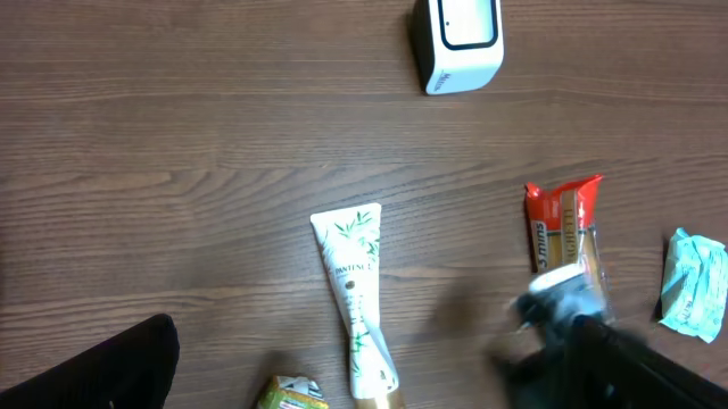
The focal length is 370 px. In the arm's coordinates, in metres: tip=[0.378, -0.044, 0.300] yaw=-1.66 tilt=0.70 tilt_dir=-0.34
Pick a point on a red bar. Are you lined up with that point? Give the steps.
Red bar: at (554, 216)
Spot straight below the gripper: (302, 299)
Error right in the image ≈ 0.268 m
Error up in the image ≈ 0.092 m
Image right, in the arm's axes = (cos(yaw), sin(yaw)) = (cos(-1.66), sin(-1.66)) = (-0.089, -0.996)
Image up, in the arm's axes = (-sin(yaw), cos(yaw)) = (0.996, -0.089)
Move = error right × image right + error up × image up = 0.268 × (-0.089, -0.996) + 0.092 × (0.996, -0.089) = (0.068, -0.275) m
Goal = tip + move = (0.378, -0.044) + (0.068, -0.275) = (0.446, -0.319) m
Length of the move = √(0.068² + (-0.275)²) = 0.283 m
Lined up (within 0.02 m)? 0.283 ≥ 0.02, so no
